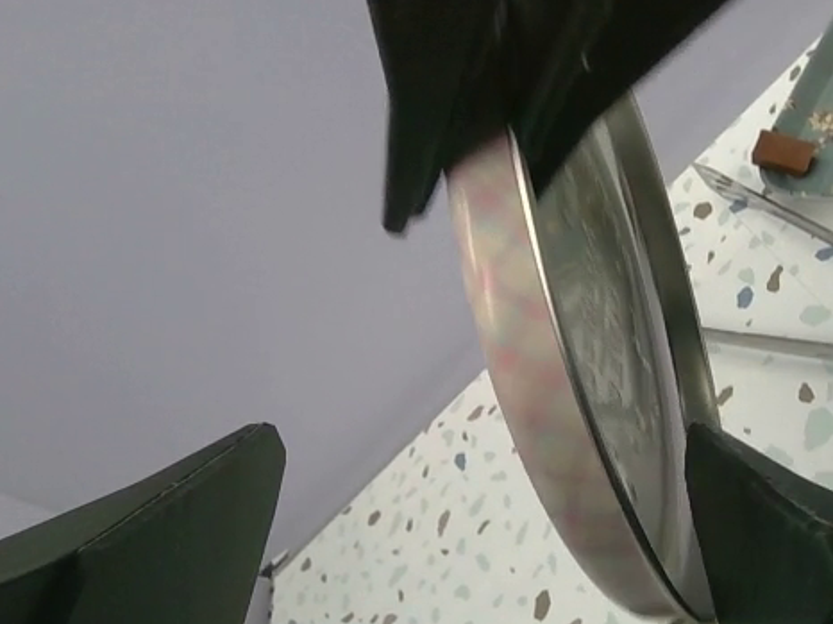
Operator: Distance of the round metal lid at pixel [580, 408] from the lens, in centimetres?
Robot: 9.1
Operator: Please report the left/right offset of the round metal lid at pixel [580, 408] from the gripper. [centimetres] Use signs: + is left.
Robot: -1.6
